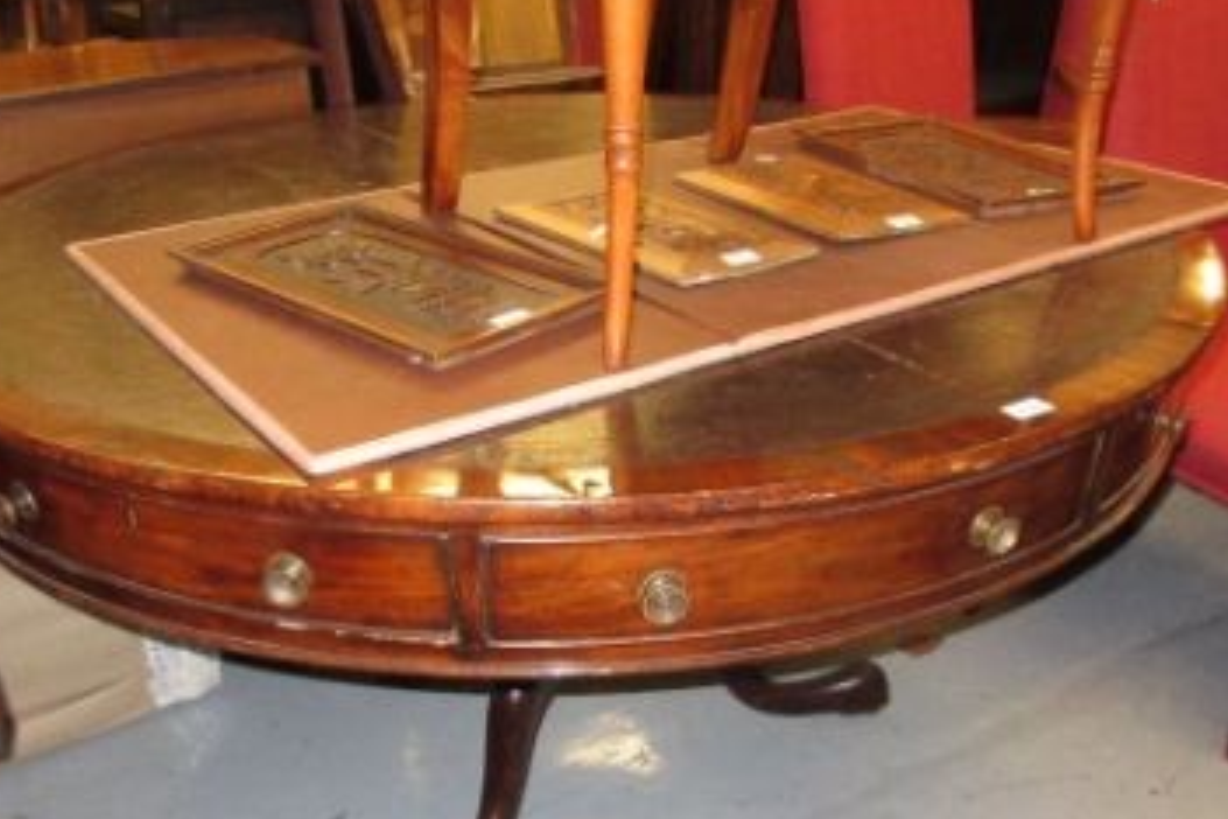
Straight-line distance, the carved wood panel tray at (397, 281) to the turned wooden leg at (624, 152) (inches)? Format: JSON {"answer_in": 12.1}
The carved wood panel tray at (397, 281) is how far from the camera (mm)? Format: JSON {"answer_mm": 1693}
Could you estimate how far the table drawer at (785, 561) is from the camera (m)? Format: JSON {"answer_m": 1.525}
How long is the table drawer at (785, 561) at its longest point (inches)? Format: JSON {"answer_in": 21.0}
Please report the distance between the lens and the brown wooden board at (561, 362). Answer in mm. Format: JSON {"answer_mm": 1589}
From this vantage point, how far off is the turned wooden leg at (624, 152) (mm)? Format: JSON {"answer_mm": 1494}
